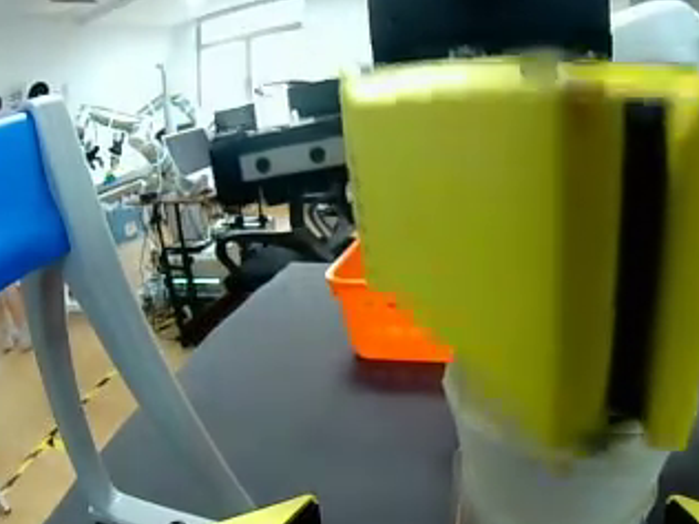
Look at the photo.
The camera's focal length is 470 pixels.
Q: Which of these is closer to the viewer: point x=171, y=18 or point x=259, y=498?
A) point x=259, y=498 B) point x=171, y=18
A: A)
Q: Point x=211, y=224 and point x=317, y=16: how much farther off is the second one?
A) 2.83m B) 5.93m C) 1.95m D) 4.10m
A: C)
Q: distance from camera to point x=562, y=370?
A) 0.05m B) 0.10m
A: A)
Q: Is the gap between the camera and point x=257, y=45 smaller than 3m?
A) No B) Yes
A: A)
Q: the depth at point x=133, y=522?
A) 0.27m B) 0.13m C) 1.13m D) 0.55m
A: A)
